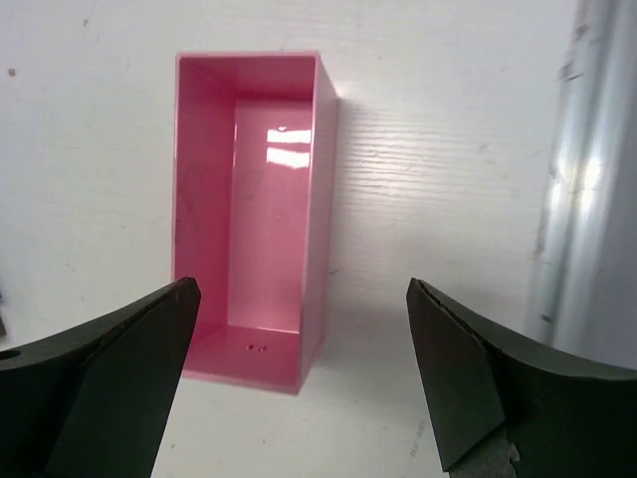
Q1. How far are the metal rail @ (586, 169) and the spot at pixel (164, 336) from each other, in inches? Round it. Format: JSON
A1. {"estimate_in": 10}

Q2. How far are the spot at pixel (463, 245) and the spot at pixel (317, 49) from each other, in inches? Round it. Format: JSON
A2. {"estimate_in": 6}

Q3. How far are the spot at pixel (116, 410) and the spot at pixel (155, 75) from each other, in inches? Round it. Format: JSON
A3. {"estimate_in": 10}

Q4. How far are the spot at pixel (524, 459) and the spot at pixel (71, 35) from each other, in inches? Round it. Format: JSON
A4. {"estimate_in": 14}

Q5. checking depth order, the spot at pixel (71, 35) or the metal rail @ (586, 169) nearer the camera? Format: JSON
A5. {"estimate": "metal rail @ (586, 169)"}

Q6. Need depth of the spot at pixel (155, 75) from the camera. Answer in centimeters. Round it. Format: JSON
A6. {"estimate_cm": 27}

